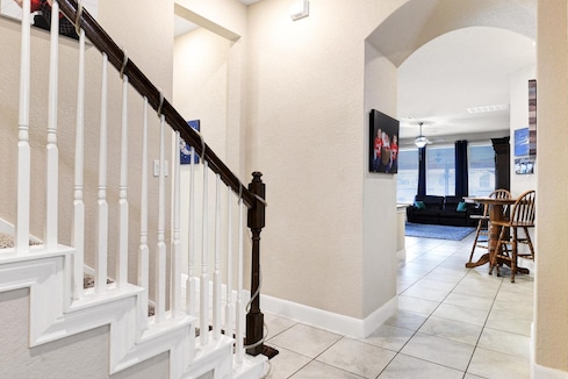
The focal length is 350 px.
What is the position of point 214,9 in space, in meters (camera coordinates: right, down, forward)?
(-0.60, -1.55, 2.95)

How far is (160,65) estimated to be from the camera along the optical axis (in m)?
2.58

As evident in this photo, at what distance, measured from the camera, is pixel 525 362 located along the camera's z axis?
2.23 meters

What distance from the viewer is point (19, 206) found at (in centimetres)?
103

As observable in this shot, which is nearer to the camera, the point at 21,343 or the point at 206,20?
the point at 21,343

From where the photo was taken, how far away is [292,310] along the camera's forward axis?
9.71ft

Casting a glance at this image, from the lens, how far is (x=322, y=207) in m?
2.80

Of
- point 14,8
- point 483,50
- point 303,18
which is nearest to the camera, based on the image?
point 14,8

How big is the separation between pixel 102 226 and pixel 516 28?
3134 mm

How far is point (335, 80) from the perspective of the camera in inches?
106

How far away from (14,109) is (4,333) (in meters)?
1.38

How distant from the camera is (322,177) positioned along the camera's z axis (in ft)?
9.17

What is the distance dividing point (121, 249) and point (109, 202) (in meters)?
1.15

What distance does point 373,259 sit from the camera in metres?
2.76

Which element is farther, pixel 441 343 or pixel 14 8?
pixel 441 343

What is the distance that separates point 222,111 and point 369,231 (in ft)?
5.92

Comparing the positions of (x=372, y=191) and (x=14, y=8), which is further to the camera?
(x=372, y=191)

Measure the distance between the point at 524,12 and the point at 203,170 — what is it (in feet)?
8.11

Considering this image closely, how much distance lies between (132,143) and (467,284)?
3.77 m

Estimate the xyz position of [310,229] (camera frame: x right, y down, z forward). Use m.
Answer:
(0.22, 0.33, 2.87)

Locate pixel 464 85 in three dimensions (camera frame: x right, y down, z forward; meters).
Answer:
(2.94, -1.70, 5.58)

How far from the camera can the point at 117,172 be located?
232cm

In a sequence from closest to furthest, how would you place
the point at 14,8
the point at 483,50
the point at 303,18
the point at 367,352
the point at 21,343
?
the point at 21,343 → the point at 14,8 → the point at 367,352 → the point at 303,18 → the point at 483,50
